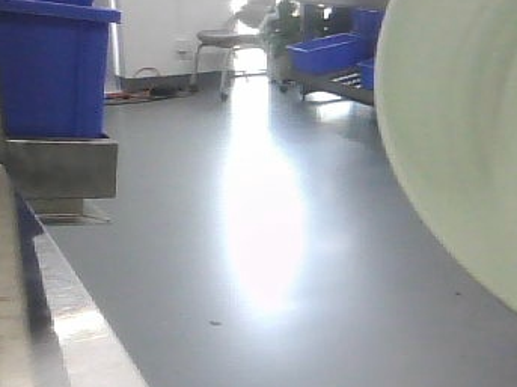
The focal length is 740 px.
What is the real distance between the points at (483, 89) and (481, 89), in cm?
0.1
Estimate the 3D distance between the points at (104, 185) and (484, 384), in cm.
123.3
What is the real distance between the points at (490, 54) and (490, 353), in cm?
178.1
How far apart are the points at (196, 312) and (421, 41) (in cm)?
197.0
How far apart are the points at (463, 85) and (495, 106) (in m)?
0.014
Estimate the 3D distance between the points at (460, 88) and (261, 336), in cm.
180.5
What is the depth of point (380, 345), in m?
2.009
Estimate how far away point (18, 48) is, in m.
0.824
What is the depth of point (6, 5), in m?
0.796
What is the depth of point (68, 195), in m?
0.864
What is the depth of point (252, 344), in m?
2.051
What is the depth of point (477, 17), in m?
0.261
